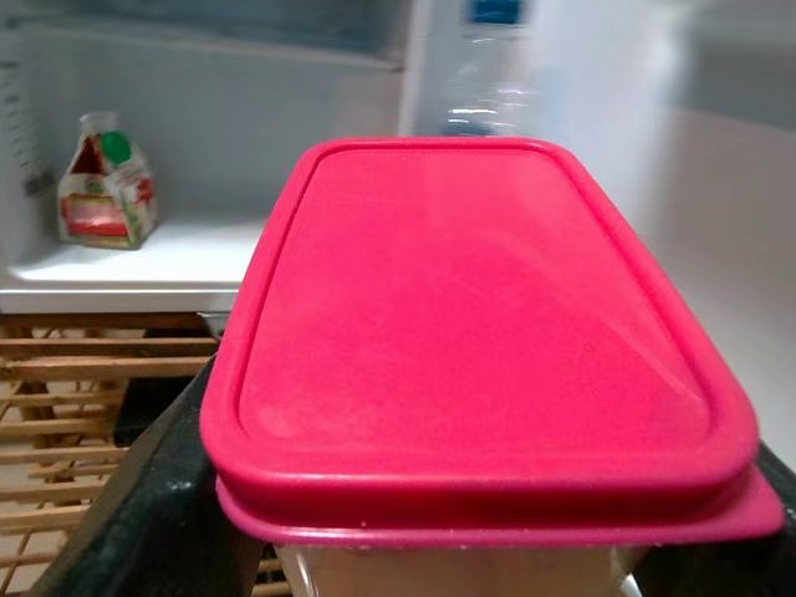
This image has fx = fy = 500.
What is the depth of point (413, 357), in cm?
6.1
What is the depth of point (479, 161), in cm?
9.4
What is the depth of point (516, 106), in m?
0.294
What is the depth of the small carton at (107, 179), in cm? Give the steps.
Real size ≈ 12.4 cm
Edges: (107, 112), (107, 248)
Size in pixels = 248 - 112 = 136 px
Distance from the camera = focal length * real size / size in pixels = 500 * 12.4 / 136 = 45.6 cm
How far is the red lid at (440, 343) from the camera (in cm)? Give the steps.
Real size ≈ 6.1 cm
Edges: (222, 343), (713, 343)
Size in pixels = 713 - 222 = 491 px
Distance from the camera = focal length * real size / size in pixels = 500 * 6.1 / 491 = 6.2 cm
